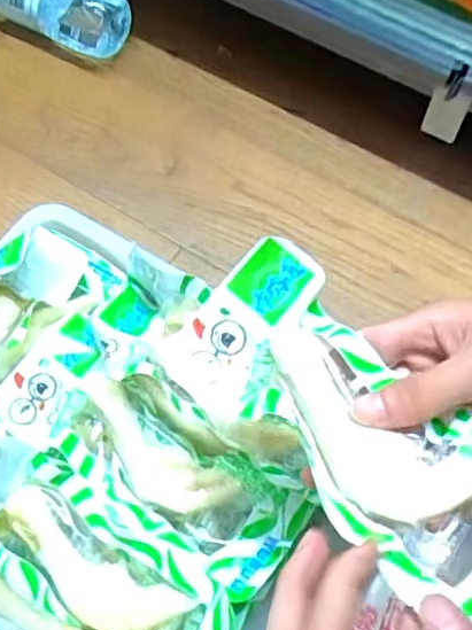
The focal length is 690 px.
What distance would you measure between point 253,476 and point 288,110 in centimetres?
36.0

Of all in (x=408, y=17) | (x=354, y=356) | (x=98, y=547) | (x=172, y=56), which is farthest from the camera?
(x=172, y=56)

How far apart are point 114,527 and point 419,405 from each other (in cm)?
19.2

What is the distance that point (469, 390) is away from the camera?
0.290 meters

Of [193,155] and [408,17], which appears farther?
[193,155]

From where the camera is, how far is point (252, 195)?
58.8 cm

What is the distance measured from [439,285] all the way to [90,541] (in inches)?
12.80

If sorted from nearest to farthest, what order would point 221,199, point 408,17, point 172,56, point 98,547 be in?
1. point 98,547
2. point 408,17
3. point 221,199
4. point 172,56

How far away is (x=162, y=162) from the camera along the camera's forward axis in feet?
1.972

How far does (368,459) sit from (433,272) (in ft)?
0.955

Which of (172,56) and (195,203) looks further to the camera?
(172,56)

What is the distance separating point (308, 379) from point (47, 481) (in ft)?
0.587

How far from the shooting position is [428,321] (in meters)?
0.318

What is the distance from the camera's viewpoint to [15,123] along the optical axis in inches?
24.43

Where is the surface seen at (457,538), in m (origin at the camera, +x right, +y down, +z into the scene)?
(0.089, 0.090, 0.291)

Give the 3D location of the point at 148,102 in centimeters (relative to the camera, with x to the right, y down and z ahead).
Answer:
(-8.3, -20.2, 63.7)

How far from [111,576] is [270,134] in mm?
393

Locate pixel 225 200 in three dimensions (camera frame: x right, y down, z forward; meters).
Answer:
(-0.009, -0.099, 0.584)

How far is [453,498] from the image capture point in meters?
0.296

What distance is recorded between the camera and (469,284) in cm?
55.6

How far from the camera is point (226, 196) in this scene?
1.926 feet

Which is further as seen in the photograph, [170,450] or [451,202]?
[451,202]

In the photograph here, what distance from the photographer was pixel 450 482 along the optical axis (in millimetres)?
298
